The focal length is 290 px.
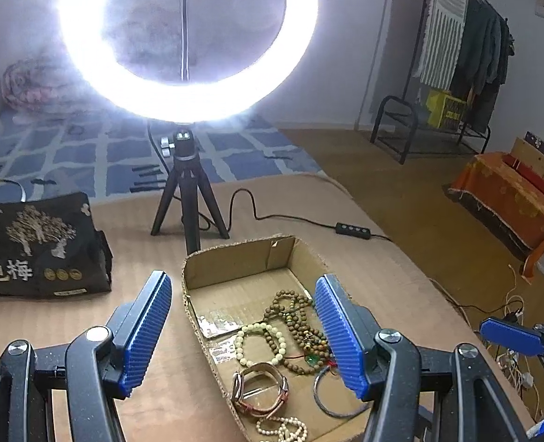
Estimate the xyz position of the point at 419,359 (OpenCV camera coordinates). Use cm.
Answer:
(4.3, 4.0, 6.8)

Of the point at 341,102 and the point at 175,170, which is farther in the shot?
the point at 341,102

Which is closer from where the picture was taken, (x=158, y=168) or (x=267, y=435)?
(x=267, y=435)

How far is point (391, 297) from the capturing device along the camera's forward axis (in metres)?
0.422

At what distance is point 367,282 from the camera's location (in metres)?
0.439

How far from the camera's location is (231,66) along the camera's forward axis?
266 millimetres

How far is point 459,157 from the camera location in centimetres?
226.6

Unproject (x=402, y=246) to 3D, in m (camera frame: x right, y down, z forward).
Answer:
(0.539, 0.109, 1.098)

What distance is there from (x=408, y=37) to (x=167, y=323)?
2.511 metres

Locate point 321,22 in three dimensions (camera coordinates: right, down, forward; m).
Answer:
(0.351, -1.240, 1.496)

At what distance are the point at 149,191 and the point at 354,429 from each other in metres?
0.538

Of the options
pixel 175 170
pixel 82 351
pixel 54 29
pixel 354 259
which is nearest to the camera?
pixel 82 351

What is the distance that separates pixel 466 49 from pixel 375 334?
251.2cm

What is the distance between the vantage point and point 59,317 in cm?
28.3

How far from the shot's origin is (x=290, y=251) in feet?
1.370

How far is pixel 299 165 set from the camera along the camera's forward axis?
0.746 meters

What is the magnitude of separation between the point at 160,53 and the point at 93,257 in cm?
24.6

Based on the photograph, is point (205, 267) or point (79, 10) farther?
point (205, 267)

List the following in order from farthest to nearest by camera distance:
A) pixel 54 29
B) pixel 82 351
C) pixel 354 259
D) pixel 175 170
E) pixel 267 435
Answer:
pixel 54 29
pixel 354 259
pixel 175 170
pixel 267 435
pixel 82 351

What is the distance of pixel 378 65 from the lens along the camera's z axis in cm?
187.8

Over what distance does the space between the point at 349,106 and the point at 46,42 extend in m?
1.972

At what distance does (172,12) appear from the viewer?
220 millimetres

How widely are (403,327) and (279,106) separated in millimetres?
1673
